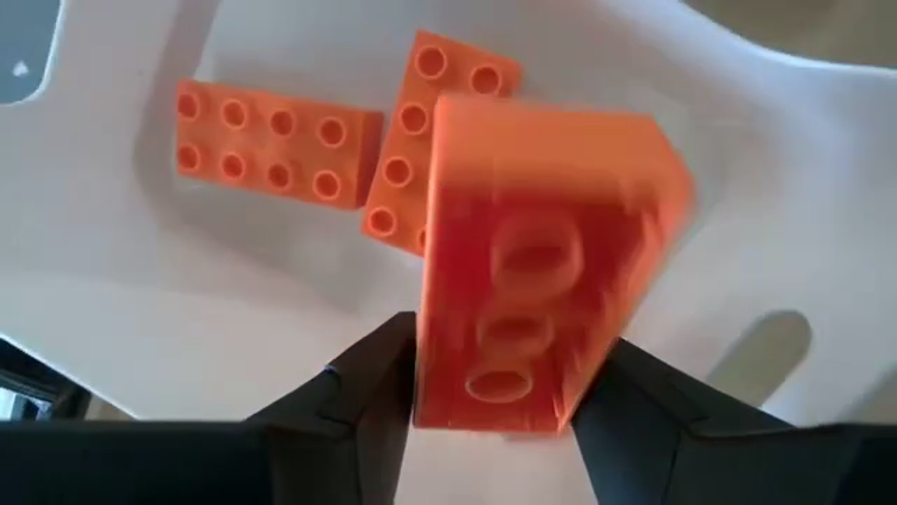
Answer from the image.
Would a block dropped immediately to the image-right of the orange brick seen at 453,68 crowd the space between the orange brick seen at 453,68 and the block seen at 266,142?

no

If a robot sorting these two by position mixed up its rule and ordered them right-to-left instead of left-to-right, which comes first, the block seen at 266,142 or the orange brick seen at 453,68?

the orange brick

